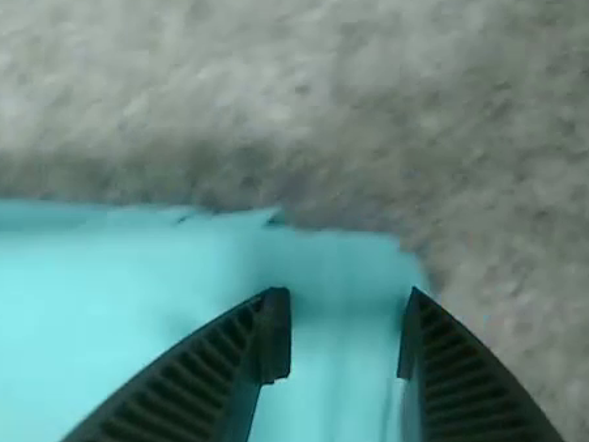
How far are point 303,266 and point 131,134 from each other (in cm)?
5.5

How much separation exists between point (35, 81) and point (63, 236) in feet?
0.133

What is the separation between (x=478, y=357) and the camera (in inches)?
4.16

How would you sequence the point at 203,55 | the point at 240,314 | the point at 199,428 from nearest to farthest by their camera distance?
the point at 199,428 < the point at 240,314 < the point at 203,55

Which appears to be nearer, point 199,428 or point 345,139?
point 199,428

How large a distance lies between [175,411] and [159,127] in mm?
75

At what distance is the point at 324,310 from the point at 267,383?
2.1 centimetres

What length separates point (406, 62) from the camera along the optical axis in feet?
0.448

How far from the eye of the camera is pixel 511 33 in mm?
132

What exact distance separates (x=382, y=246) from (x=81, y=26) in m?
0.090

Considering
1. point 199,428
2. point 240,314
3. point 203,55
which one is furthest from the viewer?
point 203,55

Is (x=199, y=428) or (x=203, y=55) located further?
(x=203, y=55)

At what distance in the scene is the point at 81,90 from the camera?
0.148 meters

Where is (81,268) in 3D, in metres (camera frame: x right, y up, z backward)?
(-0.049, -0.011, -0.139)

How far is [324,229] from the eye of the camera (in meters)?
0.144

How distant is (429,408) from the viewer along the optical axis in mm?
93

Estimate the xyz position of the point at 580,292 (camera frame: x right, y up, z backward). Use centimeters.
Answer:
(6.9, -1.7, -13.8)

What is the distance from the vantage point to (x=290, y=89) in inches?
5.56

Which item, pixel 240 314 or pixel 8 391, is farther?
pixel 8 391

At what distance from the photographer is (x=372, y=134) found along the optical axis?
0.140m

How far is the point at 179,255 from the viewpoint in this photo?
137 mm

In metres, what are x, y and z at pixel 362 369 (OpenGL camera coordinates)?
(0.016, -0.034, -0.135)

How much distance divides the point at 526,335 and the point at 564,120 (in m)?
0.052
